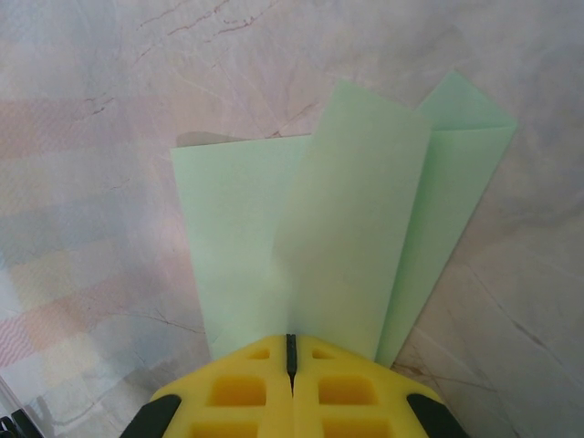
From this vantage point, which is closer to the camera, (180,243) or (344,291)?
(344,291)

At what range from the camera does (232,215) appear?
0.304 ft

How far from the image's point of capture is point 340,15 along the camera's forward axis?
0.063 metres

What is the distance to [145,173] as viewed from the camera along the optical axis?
116 mm

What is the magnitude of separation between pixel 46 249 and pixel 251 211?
173mm

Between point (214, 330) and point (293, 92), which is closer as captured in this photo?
point (293, 92)

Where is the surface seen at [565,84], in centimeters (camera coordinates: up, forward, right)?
(1.8, 4.7, 3.7)

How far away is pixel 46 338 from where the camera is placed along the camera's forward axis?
0.852 feet

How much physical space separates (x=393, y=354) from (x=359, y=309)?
0.012 m

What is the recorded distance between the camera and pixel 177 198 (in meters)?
0.109

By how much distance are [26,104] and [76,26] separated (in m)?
0.067

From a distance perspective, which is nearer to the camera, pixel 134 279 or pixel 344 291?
pixel 344 291

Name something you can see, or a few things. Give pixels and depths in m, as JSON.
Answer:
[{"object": "pale green paper", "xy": [347, 228], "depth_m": 0.071}]

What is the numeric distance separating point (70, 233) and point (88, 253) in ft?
0.053

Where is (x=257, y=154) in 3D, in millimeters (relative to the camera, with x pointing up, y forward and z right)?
(15, 83, -7)

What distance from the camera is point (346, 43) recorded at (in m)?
0.064

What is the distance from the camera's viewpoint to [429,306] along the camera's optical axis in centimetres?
6.8

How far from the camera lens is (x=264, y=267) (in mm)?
89
